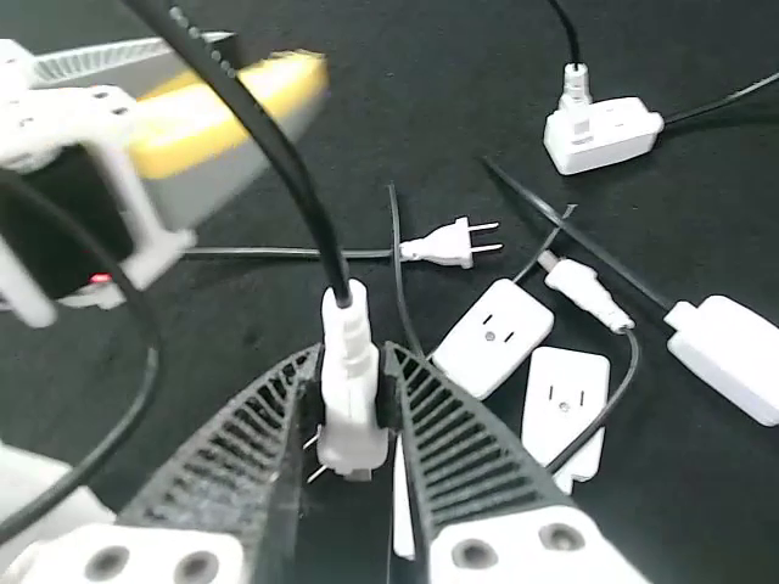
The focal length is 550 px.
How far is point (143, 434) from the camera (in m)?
0.26
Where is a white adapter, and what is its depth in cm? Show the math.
Location: (506, 323)
Edge pixels: (465, 314), (520, 363)
Span in pixels = sqrt((520 - 465)^2 + (363 - 314)^2) = 74 px
Real span ≈ 3.1 cm
Depth = focal length * real span / span in pixels = 550 * 3.1 / 74 = 23.0 cm
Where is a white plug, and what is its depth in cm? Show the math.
Location: (726, 343)
Edge pixels: (710, 385), (761, 317)
Span in pixels = sqrt((761 - 710)^2 + (385 - 317)^2) = 85 px
Real span ≈ 3.3 cm
Depth = focal length * real span / span in pixels = 550 * 3.3 / 85 = 21.4 cm
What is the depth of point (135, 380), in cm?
27.3
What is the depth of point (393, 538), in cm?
22.1
